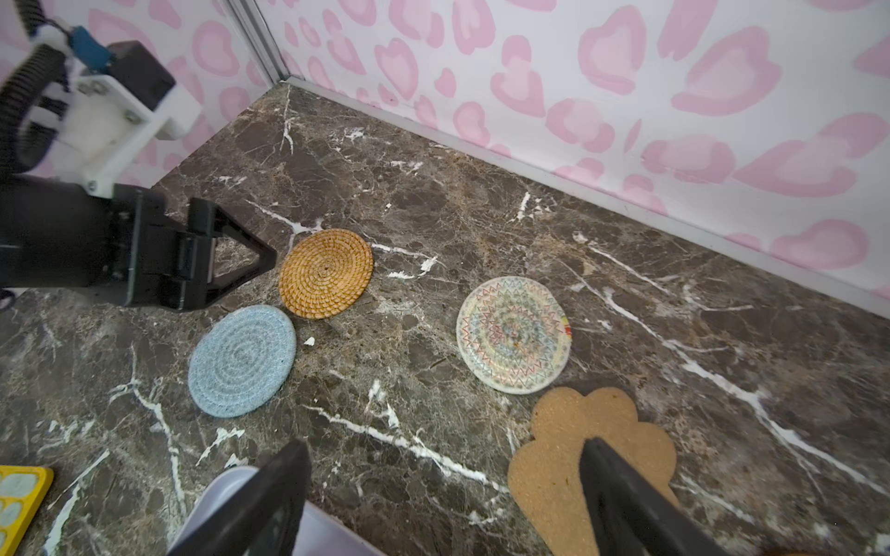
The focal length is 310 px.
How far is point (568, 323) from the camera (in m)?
0.289
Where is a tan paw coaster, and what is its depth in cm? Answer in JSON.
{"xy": [568, 451], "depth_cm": 24.4}
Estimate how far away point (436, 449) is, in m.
0.261
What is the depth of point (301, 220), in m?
0.391
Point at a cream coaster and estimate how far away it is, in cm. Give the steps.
Position in the image: (512, 335)
Edges: (478, 286), (548, 385)
Size in the image = √((548 - 478)² + (385 - 286)²) = 121 px
True size ≈ 10.6 cm
Distance = focal length · true size / size in the image = 310 · 10.6 / 121 = 27.2 cm
